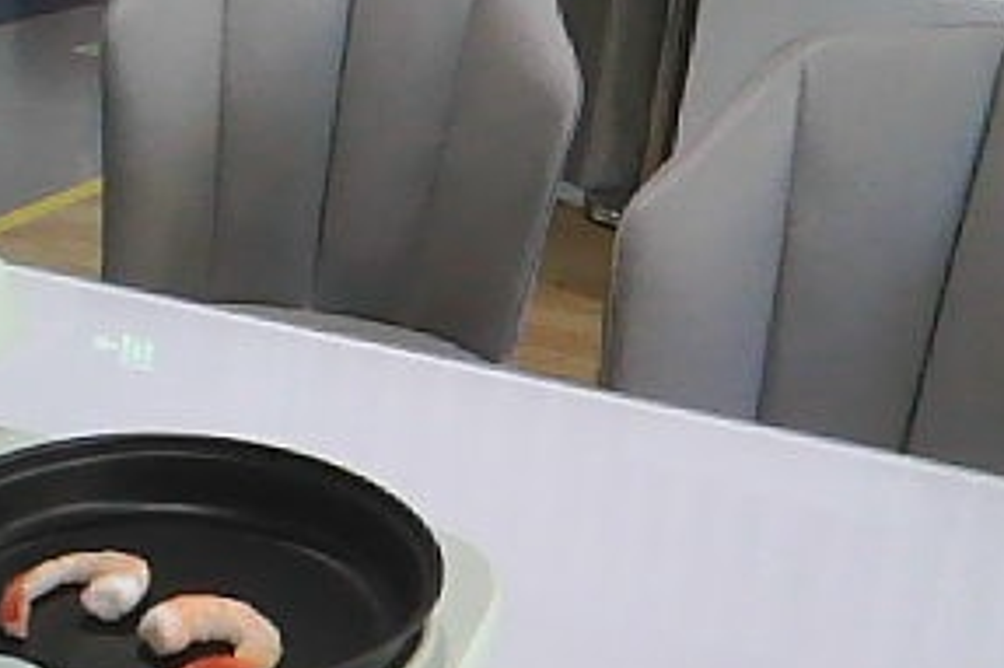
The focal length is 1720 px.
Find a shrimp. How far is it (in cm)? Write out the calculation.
Location: (194, 617)
Edge pixels: (141, 638), (278, 638)
Apparent size = 278 - 141 = 137 px
True size ≈ 4.0 cm
Distance from the camera = focal length * true size / apparent size = 1720 * 4.0 / 137 = 50.2 cm
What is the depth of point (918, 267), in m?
1.328
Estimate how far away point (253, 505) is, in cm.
59.6
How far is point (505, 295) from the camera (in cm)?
177.5
